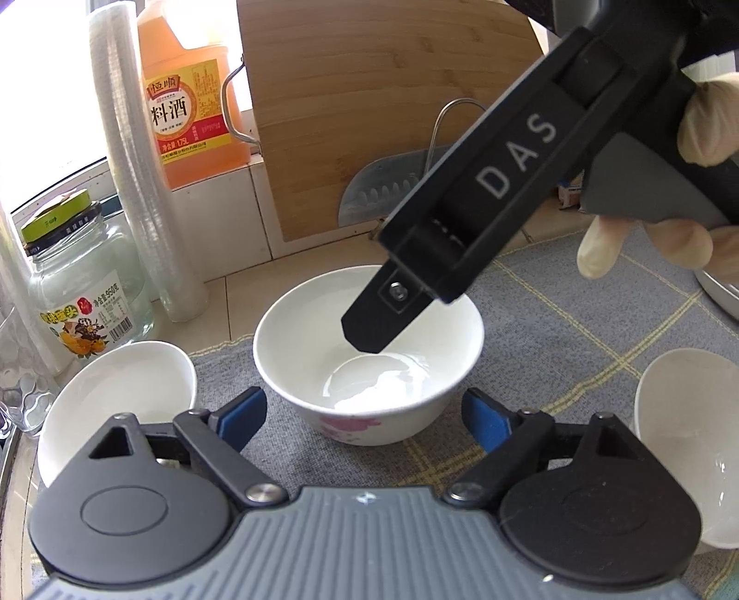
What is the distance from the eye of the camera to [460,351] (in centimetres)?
16.7

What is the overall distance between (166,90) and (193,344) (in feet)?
0.796

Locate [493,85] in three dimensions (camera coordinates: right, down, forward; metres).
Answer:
(0.135, -0.237, 0.288)

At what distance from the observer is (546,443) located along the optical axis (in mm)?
84

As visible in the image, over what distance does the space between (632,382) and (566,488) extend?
18.0 centimetres

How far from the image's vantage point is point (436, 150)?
272mm

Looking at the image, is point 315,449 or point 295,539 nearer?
point 295,539

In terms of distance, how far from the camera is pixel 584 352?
0.652ft

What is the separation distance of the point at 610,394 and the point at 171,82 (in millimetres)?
433

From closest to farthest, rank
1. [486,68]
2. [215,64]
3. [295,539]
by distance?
[295,539]
[215,64]
[486,68]

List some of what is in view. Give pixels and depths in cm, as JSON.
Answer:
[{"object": "smaller white bowl", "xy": [116, 393], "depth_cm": 16.8}, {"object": "cooking wine bottle", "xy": [190, 97], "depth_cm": 25.1}, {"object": "pink flower", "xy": [348, 425], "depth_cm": 13.3}, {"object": "grey checked mat", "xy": [578, 323], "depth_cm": 22.3}]

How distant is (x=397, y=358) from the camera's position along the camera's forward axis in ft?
0.683

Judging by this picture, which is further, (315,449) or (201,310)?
(201,310)

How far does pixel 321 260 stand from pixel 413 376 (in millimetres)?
193

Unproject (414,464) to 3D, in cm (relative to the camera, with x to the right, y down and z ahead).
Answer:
(2.4, 7.6, 15.7)

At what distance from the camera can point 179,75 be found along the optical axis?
0.234m

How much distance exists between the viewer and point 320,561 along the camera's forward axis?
3.9 cm

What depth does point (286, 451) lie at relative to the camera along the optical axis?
6.58 inches
